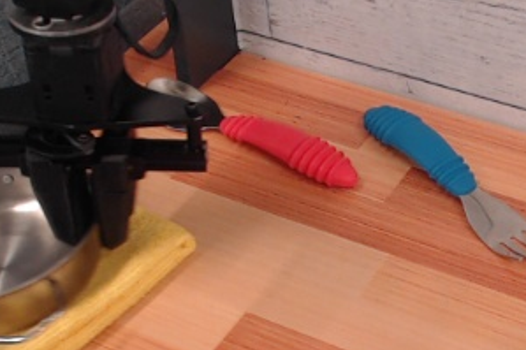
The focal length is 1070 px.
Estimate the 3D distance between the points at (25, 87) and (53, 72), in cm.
3.9
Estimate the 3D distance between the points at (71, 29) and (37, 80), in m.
0.032
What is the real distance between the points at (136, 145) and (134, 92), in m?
0.022
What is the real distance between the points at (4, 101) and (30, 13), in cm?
5.2
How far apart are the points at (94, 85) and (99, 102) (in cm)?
0.8
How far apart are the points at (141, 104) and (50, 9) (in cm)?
5.7
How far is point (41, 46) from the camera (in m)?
0.407
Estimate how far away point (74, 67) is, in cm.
41.4
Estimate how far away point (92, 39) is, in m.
0.407
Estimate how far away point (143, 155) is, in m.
0.449
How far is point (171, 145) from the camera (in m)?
0.453
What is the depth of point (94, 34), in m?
0.402
